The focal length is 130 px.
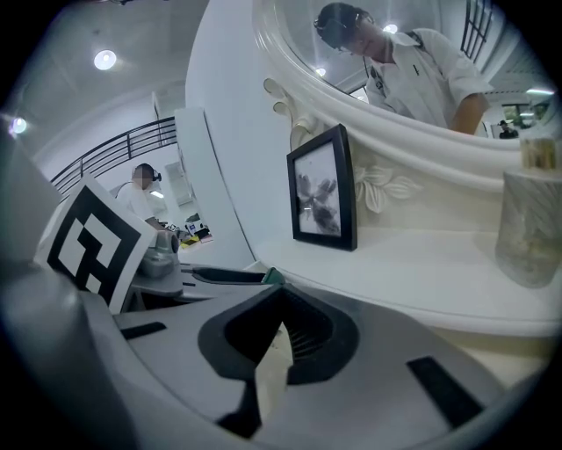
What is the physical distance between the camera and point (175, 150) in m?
2.443

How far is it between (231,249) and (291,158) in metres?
1.066

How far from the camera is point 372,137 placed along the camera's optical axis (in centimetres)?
12.2

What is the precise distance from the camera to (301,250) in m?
0.200

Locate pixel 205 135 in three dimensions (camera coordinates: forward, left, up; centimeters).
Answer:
(92.5, 66.1, 72.2)

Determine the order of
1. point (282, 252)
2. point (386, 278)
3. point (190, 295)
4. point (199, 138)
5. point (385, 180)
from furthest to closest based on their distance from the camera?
point (199, 138)
point (282, 252)
point (385, 180)
point (386, 278)
point (190, 295)

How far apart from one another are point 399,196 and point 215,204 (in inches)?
44.70

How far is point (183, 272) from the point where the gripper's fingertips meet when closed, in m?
0.085

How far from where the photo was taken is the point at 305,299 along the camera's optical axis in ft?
0.253

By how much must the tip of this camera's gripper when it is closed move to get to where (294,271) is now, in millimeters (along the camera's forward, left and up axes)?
(48, -21, -9)

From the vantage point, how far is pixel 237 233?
44.63 inches

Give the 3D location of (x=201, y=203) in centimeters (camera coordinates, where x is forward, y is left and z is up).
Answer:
(95.3, 65.1, 13.4)

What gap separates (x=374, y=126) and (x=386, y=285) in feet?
0.536

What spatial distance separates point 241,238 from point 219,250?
209 mm

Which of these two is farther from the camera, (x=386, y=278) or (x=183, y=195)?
(x=183, y=195)

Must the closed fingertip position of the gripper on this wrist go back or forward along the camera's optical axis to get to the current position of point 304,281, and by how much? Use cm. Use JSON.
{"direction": "forward", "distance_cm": 2.8}

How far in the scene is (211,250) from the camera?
100.3cm

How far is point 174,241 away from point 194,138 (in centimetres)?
121.2

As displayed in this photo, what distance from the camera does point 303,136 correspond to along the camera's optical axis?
0.696ft

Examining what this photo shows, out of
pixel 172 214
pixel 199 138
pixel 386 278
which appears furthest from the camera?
pixel 172 214

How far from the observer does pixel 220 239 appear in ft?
3.448

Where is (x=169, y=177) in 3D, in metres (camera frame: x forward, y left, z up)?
(2.557, 2.756, 1.051)

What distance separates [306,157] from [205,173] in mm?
1051

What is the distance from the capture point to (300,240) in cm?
22.6

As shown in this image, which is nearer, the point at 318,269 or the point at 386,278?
the point at 386,278

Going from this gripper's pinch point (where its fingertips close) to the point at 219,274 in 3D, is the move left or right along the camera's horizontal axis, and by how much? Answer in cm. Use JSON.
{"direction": "left", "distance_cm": 6.6}

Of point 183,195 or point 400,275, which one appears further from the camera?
point 183,195
